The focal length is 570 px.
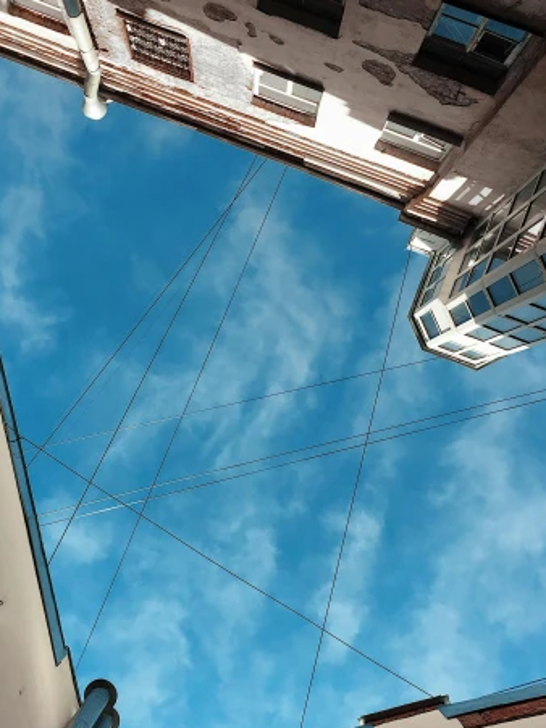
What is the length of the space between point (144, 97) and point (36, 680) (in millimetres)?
12645

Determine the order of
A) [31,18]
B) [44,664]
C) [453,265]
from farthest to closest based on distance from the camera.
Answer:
[453,265], [31,18], [44,664]

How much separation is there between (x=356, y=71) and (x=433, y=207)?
13.9 ft

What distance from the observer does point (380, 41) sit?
9918 millimetres

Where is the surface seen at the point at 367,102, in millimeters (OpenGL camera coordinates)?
(1728, 4818, -11514)

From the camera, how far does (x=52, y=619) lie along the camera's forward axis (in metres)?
11.3

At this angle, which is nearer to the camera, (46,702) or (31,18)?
(46,702)

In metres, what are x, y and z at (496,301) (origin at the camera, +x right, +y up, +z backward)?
(5.02, 1.32, -13.51)

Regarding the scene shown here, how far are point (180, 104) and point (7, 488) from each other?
30.3ft

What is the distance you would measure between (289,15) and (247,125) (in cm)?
363

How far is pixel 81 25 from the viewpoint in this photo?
11593mm

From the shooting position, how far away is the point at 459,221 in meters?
14.4

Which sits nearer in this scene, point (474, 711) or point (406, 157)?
point (474, 711)

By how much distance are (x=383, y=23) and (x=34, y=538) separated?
36.4 feet

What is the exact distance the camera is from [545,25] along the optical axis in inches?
351

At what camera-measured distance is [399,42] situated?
9.82m

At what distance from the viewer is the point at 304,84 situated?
11601mm

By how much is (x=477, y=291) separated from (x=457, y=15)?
619cm

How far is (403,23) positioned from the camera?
9469 millimetres

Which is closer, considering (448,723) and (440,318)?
(448,723)

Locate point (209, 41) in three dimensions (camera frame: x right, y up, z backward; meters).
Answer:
(-1.23, 5.90, -11.33)

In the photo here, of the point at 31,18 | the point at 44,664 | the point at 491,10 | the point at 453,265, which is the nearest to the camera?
the point at 491,10

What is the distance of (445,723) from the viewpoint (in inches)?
376
